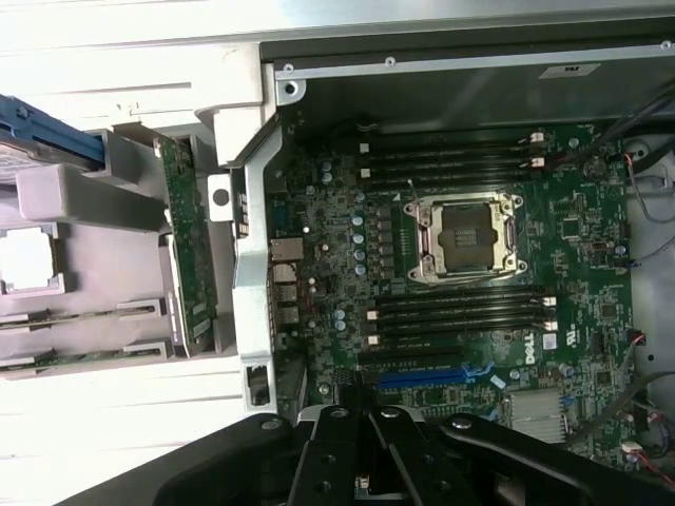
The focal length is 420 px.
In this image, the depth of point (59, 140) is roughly 27.4 cm.
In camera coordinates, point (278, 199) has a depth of 34.6 cm.
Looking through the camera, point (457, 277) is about 35.3 cm away.
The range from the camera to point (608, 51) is 20.6 cm.
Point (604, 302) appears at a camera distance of 35.7 cm.
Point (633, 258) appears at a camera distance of 35.9 cm.
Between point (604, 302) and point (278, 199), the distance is 29.4 cm.
